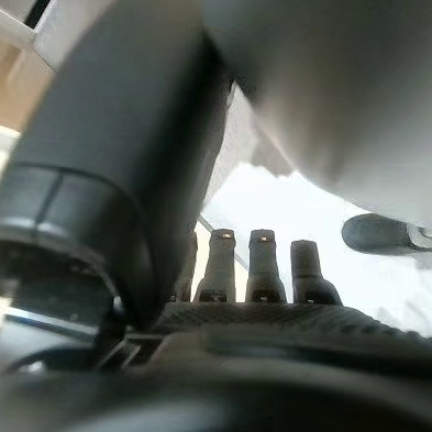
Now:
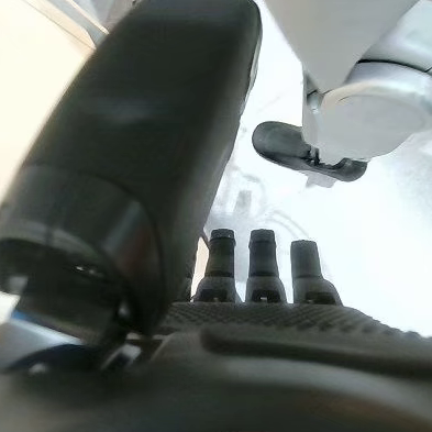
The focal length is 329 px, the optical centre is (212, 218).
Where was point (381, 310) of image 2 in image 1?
out of view
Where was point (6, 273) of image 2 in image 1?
on the gripper
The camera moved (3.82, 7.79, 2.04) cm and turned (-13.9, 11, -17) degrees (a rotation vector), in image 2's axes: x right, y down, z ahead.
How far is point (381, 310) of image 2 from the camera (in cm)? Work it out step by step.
Same point in image 1: out of view, so can't triangulate
Depth ≈ 61.0 cm
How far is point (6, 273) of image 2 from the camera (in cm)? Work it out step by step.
Same point in image 1: it moves with the camera, so can't triangulate
Depth ≈ 5.5 cm
